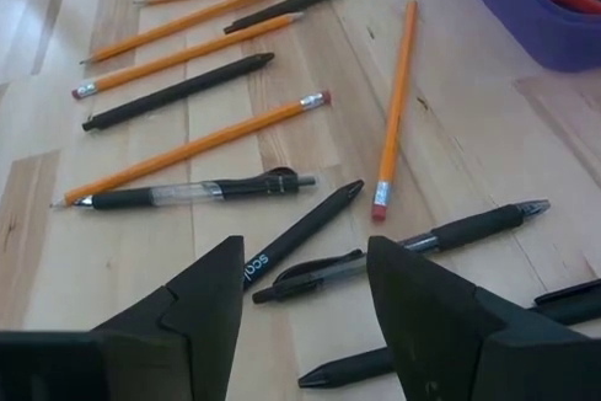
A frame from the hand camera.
Suppose the image is mirrored across its horizontal midline. Is the black grip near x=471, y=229 then left or right of centre?
A. right B. left
-> A
If this photo were printed on clear film and viewed from the front, would the black grip be on the right or left of the black pen near x=339, y=198?
A. left B. right
-> B
If the black pen near x=339, y=198 were in the middle of the frame, which direction, right or left, would the camera turn to put the dark pen near x=594, y=300 there instead?
A. left B. right
-> B
From the camera's view, does the dark pen near x=594, y=300 add to the count of things on the gripper's right side?
A. yes B. no
-> A
